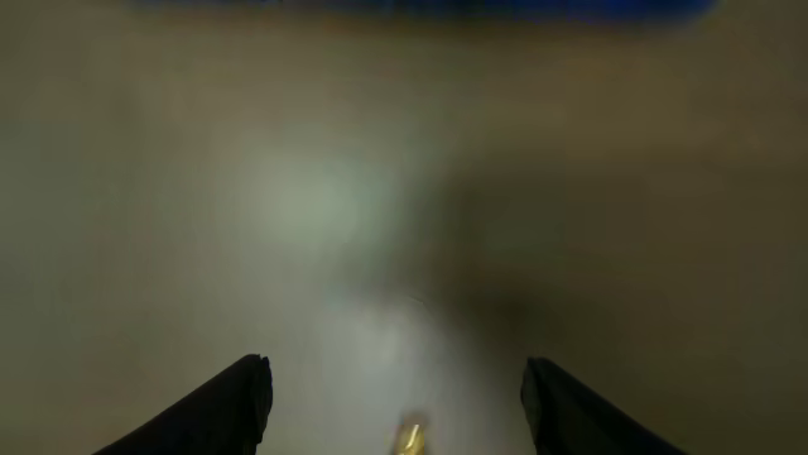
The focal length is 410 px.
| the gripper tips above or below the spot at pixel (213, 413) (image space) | above |
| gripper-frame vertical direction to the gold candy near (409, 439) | down |
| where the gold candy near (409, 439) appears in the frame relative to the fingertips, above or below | below |
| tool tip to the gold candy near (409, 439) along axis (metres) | 0.070 |
